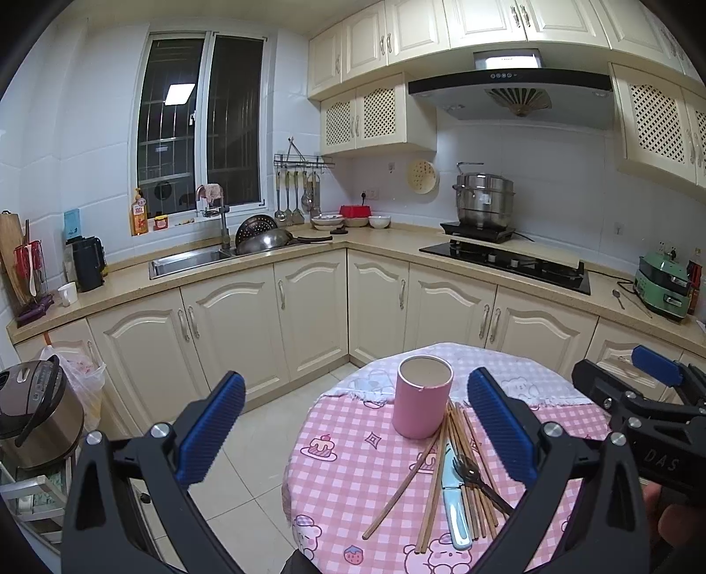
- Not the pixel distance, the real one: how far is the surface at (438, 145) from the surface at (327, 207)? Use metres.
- Roughly 0.941 m.
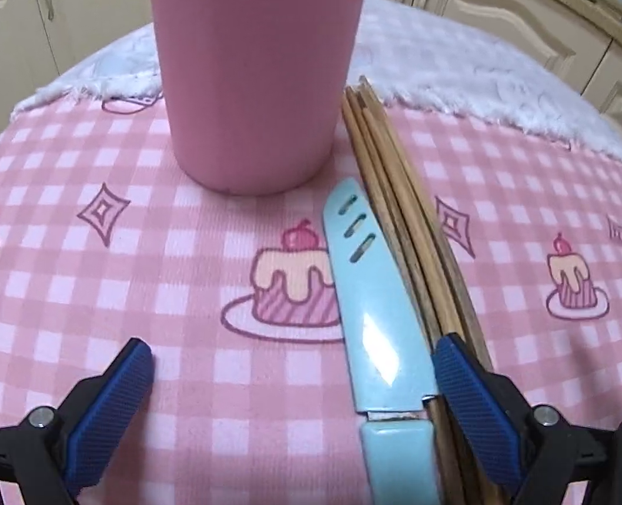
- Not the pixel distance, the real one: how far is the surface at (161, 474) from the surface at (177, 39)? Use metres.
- Roughly 0.142 m.
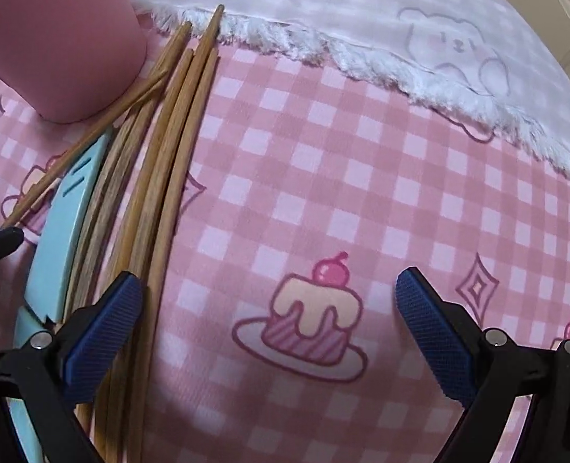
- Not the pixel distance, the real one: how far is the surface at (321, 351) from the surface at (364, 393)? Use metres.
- Roughly 0.028 m.
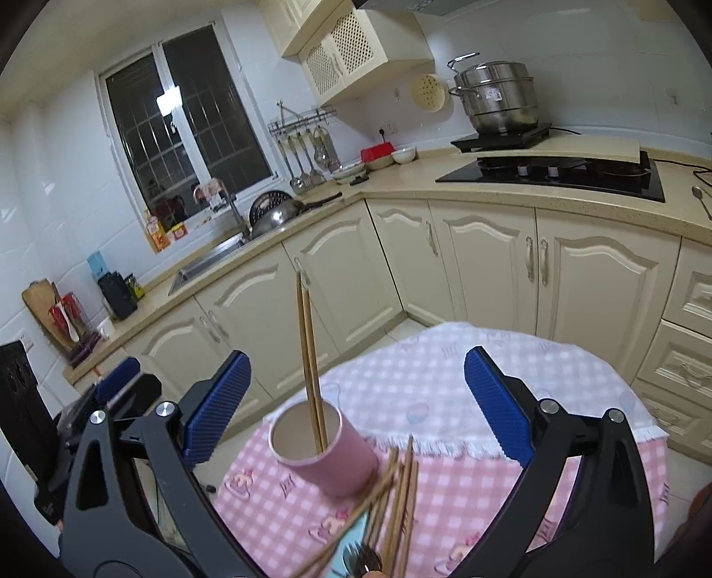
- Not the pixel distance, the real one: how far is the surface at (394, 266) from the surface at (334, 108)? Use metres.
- Roughly 1.172 m.
